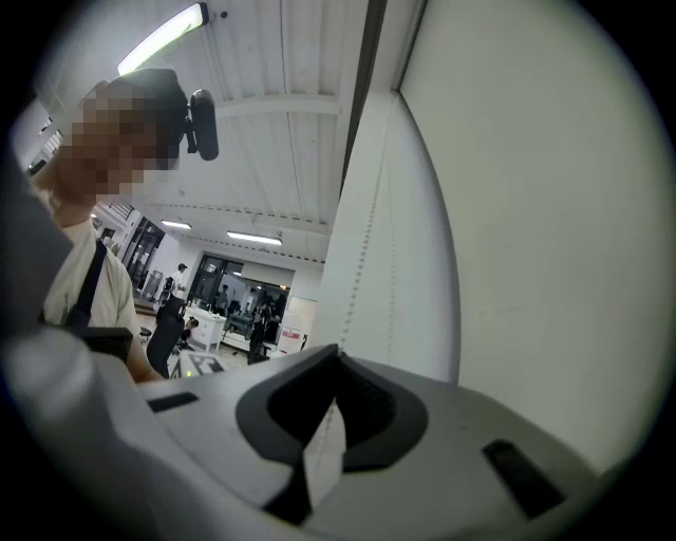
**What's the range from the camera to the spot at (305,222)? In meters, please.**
Roughly 2.584 m

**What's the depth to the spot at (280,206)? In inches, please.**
Roughly 90.5 in

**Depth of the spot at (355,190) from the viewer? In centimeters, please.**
Roughly 27.4 cm

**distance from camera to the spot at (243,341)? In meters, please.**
Roughly 3.341 m

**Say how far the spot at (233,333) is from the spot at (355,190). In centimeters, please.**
Roughly 442.0 cm

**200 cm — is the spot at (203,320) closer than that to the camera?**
No

